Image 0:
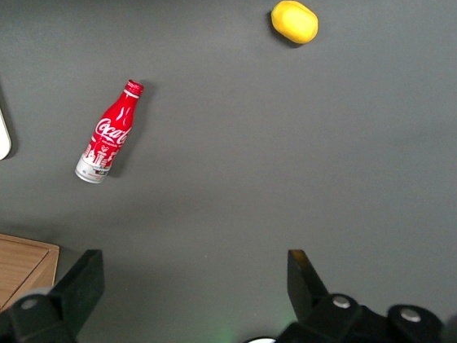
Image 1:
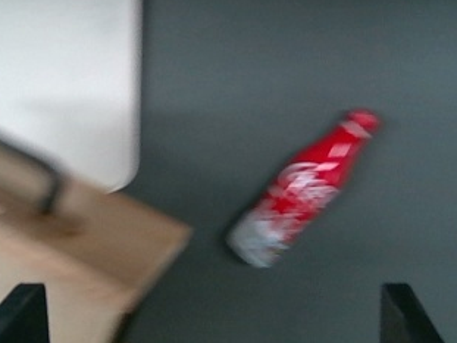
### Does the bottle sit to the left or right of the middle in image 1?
right

